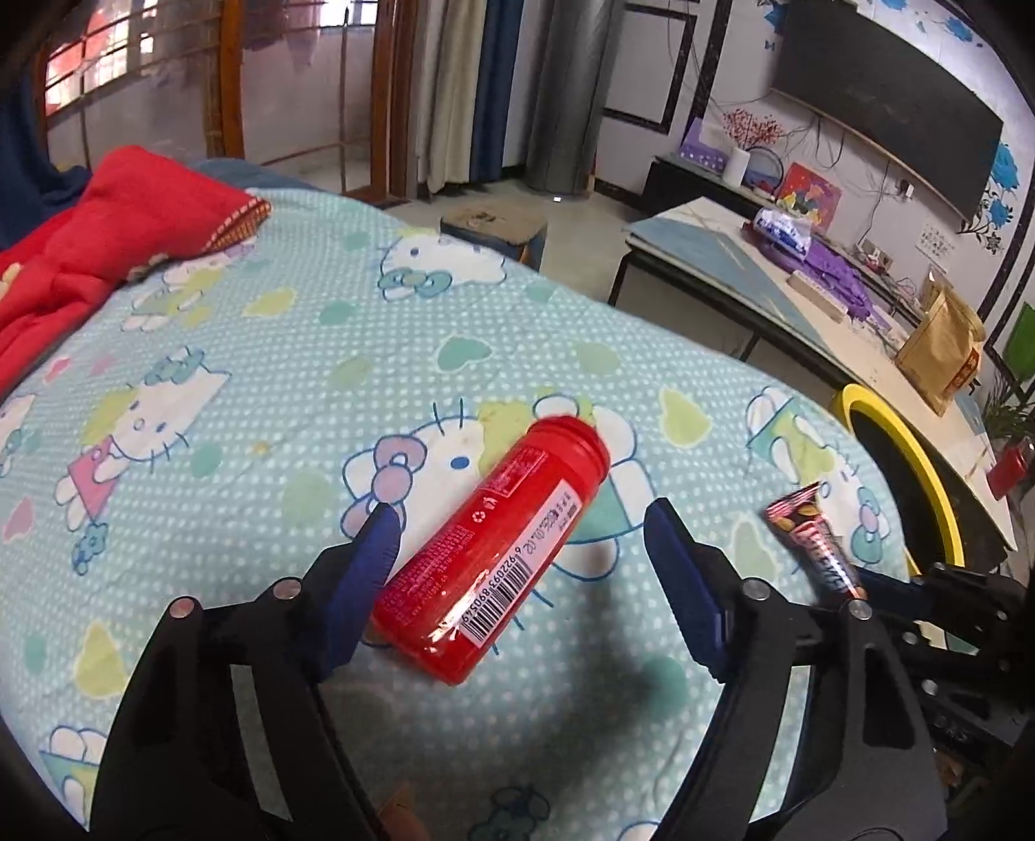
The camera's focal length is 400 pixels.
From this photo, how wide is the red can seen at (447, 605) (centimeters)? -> 3.0 cm.
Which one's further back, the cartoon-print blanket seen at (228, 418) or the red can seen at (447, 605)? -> The cartoon-print blanket.
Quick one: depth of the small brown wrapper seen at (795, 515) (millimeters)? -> 141 mm.
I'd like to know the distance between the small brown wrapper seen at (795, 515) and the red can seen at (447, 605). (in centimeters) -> 15.0 cm.
